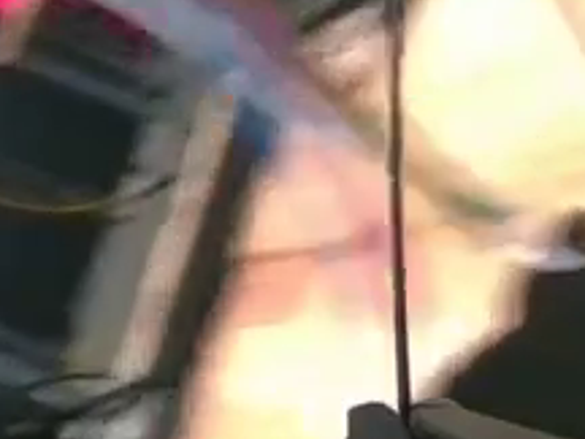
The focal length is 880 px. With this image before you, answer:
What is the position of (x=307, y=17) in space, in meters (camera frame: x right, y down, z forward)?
(0.012, -0.150, 0.667)

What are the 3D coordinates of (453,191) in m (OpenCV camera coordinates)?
(0.077, -0.013, 0.416)

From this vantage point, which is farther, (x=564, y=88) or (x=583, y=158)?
(x=564, y=88)

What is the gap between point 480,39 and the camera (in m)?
0.451

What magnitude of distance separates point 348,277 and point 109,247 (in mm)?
4012

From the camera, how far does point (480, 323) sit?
1.164 feet

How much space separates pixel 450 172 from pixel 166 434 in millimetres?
299

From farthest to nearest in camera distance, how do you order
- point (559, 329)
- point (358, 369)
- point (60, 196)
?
point (60, 196) > point (358, 369) > point (559, 329)

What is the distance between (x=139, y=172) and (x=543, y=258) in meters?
4.272

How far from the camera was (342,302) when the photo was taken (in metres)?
0.466

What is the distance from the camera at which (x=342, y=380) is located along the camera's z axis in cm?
43.3

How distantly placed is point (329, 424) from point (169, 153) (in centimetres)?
417.3

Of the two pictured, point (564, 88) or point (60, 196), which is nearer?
point (564, 88)

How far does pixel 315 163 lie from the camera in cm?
57.7

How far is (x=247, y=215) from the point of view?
25.77 inches

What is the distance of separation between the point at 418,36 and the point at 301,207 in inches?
5.09

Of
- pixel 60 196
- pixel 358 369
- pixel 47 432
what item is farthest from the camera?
pixel 60 196

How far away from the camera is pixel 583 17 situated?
379 mm

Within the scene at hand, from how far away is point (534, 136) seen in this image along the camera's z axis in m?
0.374

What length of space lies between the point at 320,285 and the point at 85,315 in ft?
13.080

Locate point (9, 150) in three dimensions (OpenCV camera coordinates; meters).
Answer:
(-1.359, -0.326, 4.296)

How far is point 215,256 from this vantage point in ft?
2.139
